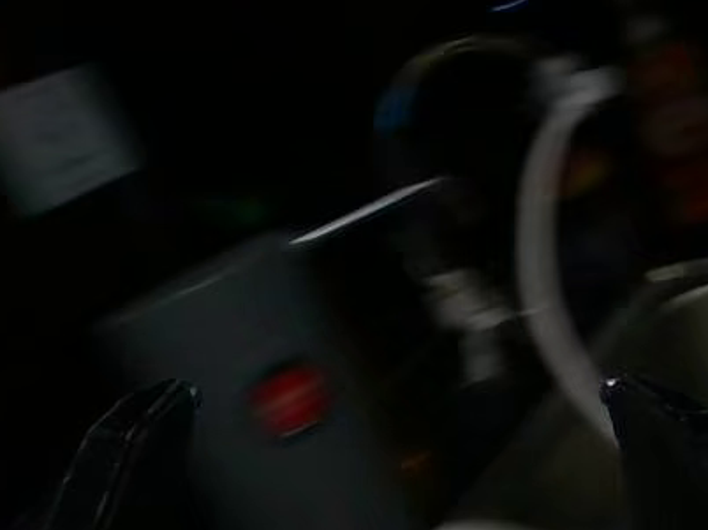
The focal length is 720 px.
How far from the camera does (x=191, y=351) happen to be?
1.235 feet

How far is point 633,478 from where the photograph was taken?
10.0cm

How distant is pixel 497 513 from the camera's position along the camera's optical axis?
0.520 metres

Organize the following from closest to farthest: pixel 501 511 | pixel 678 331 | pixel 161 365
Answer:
pixel 161 365
pixel 501 511
pixel 678 331

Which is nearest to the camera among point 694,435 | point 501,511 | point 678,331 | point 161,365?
point 694,435

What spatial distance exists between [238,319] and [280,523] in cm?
11.9

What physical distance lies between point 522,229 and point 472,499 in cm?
20.2

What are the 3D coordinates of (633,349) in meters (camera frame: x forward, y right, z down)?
(0.663, 0.259, 0.078)

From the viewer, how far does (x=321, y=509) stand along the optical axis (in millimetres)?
404

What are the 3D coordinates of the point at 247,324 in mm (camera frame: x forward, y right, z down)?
(385, -57, 32)

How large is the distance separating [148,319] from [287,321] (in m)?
0.075

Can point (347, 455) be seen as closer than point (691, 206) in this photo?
Yes

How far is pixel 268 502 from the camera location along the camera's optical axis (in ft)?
1.300

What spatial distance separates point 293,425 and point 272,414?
0.014 m

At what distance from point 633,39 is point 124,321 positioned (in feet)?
2.084

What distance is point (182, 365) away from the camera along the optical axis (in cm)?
37.7

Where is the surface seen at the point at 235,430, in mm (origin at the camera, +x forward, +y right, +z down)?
(386, -64, 89)

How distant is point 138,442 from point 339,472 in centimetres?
34.0

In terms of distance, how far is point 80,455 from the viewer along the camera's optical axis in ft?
0.272

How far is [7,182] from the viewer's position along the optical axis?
1.522ft

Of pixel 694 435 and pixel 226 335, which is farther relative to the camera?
pixel 226 335

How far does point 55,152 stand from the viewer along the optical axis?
48.6 centimetres
